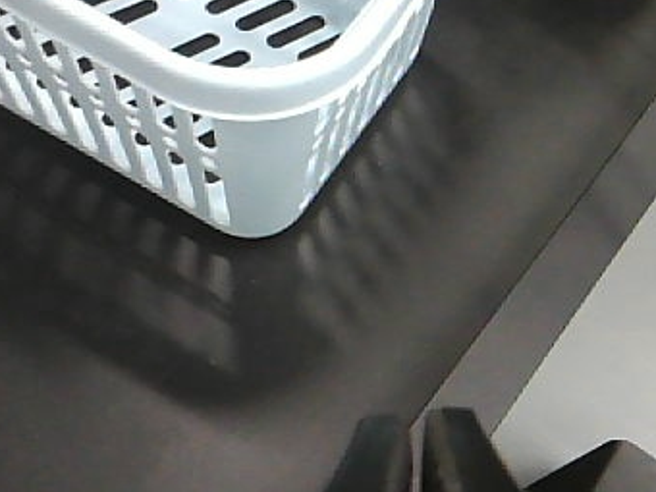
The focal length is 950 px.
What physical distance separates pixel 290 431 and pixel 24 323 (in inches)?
4.55

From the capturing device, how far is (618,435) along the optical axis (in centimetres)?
117.6

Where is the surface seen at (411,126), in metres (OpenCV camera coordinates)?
(0.040, -0.057, 0.457)

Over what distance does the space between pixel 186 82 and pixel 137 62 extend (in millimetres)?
16

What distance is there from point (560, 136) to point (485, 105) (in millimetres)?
40

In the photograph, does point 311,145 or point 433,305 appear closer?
point 311,145

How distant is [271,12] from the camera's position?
476mm

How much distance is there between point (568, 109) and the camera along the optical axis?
46.8cm

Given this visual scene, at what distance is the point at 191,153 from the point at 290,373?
10.4 centimetres

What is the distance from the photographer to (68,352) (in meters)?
0.395

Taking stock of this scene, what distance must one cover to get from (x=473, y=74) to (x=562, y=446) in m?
0.791

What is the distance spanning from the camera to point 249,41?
0.462m

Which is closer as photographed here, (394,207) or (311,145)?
(311,145)

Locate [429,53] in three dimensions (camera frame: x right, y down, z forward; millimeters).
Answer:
(51, -97, 481)

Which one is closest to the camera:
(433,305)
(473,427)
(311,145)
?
(473,427)

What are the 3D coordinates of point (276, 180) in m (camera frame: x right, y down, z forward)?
(-0.019, -0.024, 0.361)

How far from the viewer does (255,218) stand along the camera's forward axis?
39.2 cm

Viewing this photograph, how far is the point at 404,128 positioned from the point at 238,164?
0.134m

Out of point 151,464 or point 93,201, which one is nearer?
point 151,464

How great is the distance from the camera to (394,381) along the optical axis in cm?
39.5

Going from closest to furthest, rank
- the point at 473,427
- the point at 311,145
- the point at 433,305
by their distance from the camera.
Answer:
the point at 473,427 → the point at 311,145 → the point at 433,305

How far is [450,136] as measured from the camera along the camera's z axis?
17.95 inches

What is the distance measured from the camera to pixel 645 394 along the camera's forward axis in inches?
46.93
